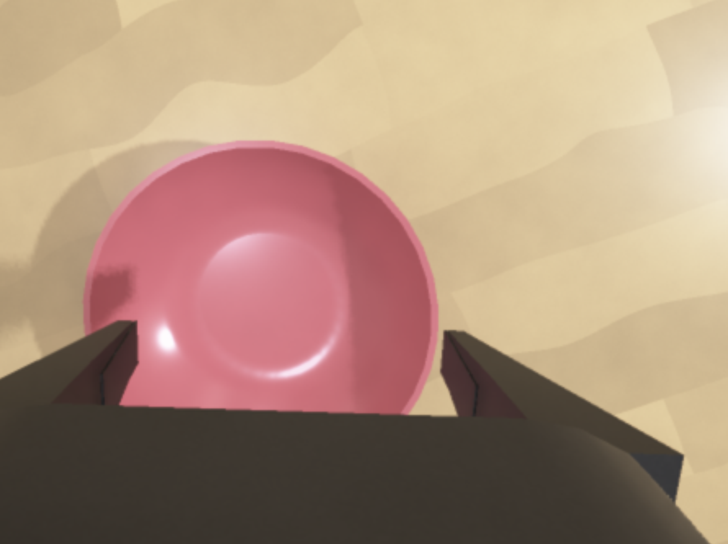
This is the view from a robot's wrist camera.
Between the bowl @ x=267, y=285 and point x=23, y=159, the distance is 13.5 cm.
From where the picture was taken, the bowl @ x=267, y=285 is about 29.0 cm away.
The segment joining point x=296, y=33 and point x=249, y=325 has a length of 14.1 cm.
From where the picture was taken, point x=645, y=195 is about 29.3 cm away.
